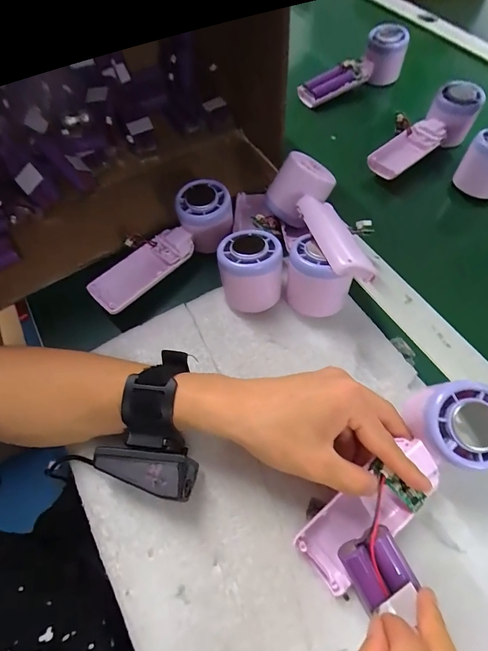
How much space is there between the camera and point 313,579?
9.45 inches

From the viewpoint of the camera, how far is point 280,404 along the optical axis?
22.8 centimetres

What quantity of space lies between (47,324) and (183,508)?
11.07 inches

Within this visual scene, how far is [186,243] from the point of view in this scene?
35.0cm

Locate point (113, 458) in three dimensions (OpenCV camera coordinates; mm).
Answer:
(-91, 93, 248)

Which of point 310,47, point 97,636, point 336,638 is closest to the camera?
point 336,638

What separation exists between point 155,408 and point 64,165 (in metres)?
0.31

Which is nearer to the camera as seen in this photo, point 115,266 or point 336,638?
point 336,638

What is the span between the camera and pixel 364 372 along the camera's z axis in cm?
30.7

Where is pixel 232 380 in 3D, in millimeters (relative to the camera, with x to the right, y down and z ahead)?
(-8, 40, 256)

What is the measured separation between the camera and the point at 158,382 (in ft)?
0.79

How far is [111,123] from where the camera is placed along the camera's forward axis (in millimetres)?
414

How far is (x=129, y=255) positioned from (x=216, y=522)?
0.25 metres

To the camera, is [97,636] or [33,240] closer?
[97,636]

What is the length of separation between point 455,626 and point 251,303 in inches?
10.38

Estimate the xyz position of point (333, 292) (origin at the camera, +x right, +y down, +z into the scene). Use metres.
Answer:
(0.075, -0.028, 0.298)

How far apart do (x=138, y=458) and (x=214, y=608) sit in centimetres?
10.8

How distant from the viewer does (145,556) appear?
0.807ft

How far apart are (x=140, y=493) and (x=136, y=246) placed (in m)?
0.23

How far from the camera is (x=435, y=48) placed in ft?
2.37

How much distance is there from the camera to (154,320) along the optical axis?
336 millimetres

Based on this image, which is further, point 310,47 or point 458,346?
point 310,47

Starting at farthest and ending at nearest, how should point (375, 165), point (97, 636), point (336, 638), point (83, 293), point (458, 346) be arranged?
point (375, 165) > point (83, 293) > point (458, 346) > point (97, 636) > point (336, 638)
